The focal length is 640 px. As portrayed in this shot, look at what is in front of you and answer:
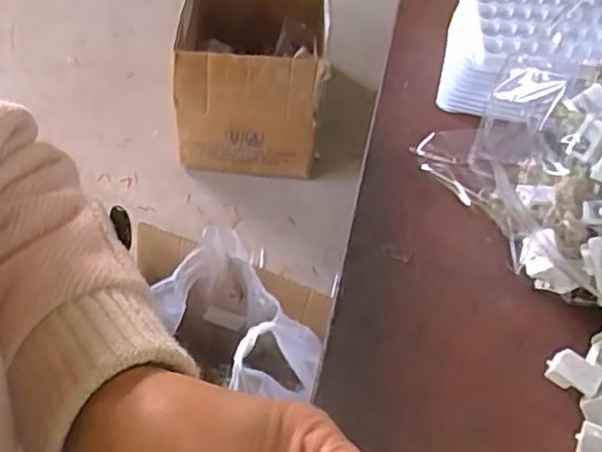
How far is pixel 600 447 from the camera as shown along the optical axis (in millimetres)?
358

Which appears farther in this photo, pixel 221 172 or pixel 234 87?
pixel 221 172

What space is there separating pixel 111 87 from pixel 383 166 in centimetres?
116.7

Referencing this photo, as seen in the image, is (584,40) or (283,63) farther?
(283,63)

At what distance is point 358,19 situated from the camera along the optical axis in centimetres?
165.0

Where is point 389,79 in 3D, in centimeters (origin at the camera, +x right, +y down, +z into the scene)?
(6.9, -11.6, 50.9)

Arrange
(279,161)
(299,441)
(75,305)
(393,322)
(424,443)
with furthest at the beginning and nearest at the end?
(279,161) > (393,322) > (424,443) > (75,305) > (299,441)

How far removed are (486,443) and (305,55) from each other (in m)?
0.859

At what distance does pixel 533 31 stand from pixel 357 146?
3.495ft

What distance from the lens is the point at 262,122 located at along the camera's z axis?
1.175 meters

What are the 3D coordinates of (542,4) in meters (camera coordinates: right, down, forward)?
(0.168, -0.154, 0.453)

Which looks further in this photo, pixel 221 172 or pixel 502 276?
pixel 221 172

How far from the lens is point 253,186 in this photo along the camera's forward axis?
1.309 meters

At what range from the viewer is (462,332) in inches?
15.47

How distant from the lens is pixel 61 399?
249 mm

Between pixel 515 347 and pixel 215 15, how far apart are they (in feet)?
3.783

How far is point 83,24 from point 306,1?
69.8cm

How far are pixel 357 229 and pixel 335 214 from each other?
0.854 metres

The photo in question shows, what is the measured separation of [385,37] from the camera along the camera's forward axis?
1.602 metres

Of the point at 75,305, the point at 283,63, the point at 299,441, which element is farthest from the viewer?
the point at 283,63

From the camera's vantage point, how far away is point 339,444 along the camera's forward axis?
0.237 m

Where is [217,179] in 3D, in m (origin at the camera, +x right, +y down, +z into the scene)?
(-0.172, -0.096, 1.308)

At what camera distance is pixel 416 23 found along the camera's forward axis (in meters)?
0.543
